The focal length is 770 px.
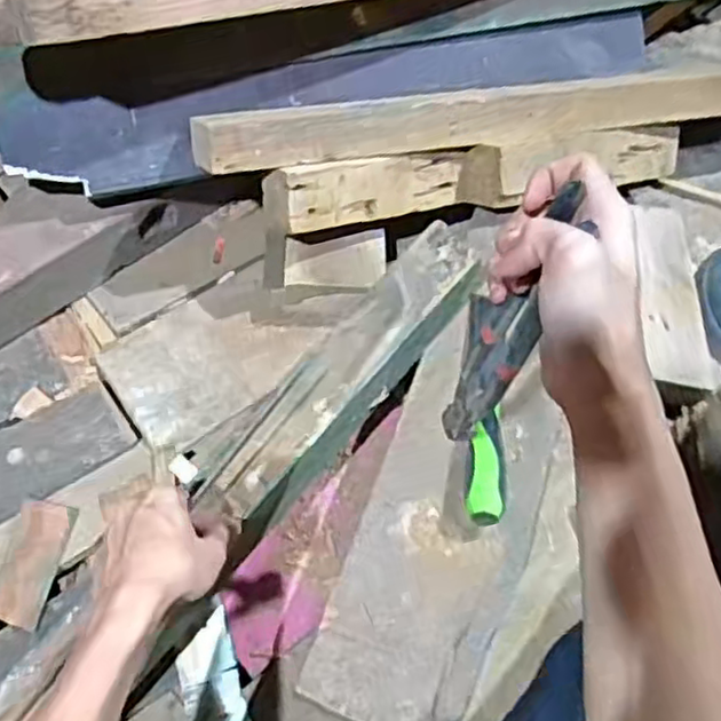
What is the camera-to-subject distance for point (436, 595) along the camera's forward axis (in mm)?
664

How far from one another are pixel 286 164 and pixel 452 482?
13.76 inches

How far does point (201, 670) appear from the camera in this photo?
27.27 inches

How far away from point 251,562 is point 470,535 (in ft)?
0.699

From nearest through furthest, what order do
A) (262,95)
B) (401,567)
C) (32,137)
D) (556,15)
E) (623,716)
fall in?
(623,716), (401,567), (32,137), (262,95), (556,15)

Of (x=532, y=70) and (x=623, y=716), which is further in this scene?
(x=532, y=70)

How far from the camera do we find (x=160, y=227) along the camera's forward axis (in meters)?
0.909

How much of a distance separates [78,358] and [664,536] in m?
0.674

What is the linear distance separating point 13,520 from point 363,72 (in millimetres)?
612

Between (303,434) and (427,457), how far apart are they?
16.0 cm

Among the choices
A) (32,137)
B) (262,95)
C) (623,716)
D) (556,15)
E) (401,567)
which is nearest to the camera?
(623,716)

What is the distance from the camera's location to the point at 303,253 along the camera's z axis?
833 millimetres

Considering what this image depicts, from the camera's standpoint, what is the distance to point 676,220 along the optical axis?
967mm

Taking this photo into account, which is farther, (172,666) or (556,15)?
(556,15)

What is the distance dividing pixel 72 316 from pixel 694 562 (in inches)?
28.24

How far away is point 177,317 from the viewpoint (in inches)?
34.66

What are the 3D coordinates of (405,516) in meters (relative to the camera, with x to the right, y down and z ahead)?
(0.040, 0.141, 0.700)

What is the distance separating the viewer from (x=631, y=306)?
36.5cm

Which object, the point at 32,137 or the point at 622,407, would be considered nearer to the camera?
the point at 622,407

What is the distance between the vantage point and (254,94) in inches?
33.16

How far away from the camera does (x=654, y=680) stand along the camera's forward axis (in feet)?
1.120

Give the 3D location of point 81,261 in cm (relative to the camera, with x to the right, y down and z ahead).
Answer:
(-31.6, -11.2, 84.9)

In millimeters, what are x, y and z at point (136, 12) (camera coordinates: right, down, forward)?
(-190, -295, 637)
